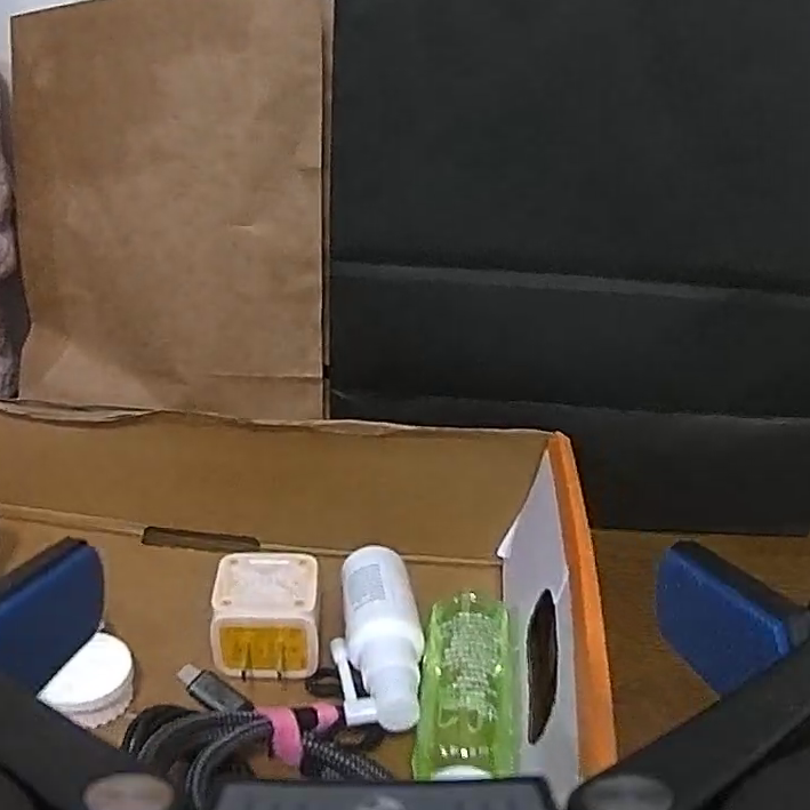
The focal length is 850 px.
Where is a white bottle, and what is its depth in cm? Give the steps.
Position in the image: (383, 633)
Opposite edges: (346, 645), (423, 632)
Apparent span = sqrt((423 - 346)**2 + (645 - 632)**2) = 78 px
Physical span ~ 2.8 cm
Distance = focal length * physical span / apparent span = 850 * 2.8 / 78 = 30.5 cm
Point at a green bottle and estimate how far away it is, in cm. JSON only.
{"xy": [466, 690], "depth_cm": 26.1}
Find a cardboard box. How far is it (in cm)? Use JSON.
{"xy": [484, 510], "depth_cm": 37.0}
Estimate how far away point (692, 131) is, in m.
0.351
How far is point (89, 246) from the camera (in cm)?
47.3
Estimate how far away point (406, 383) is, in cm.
41.2
